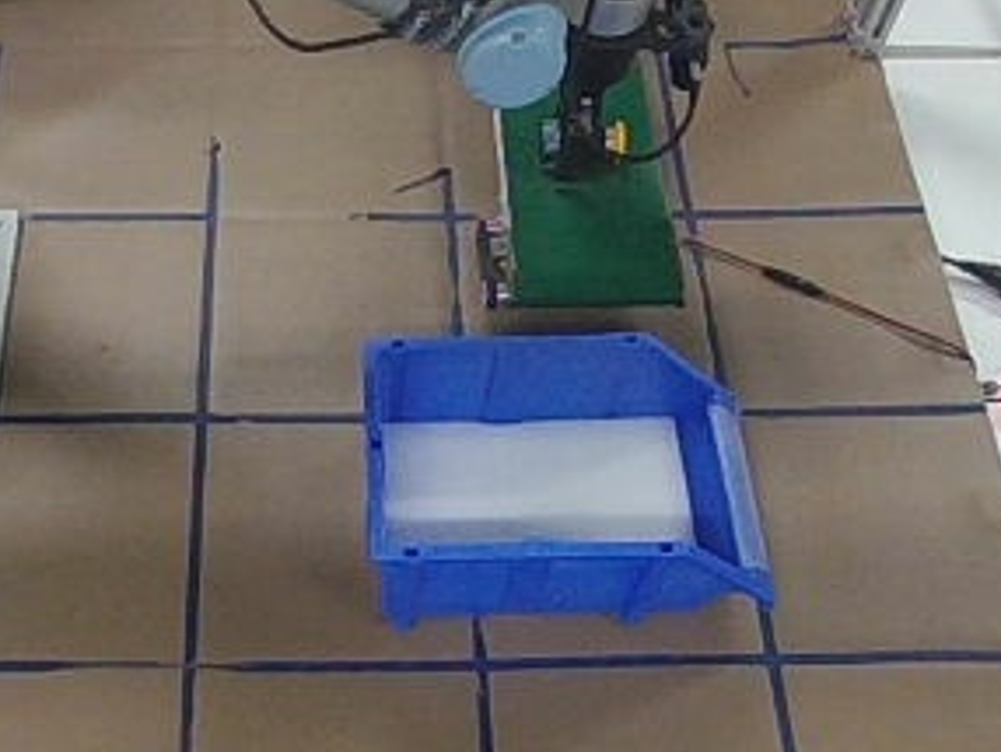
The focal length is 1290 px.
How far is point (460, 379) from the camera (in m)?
1.08
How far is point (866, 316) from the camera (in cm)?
122.6
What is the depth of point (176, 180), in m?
1.32
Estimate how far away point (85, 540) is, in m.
1.12
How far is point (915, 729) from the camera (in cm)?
102.8
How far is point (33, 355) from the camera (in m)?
1.22
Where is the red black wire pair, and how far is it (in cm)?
(799, 288), 124.4 cm
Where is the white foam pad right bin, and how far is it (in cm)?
(449, 480), 111.4 cm
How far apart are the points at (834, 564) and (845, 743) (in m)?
0.16
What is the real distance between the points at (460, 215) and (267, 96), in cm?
25.9
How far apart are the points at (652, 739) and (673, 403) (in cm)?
29.2
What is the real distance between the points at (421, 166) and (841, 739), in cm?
68.6
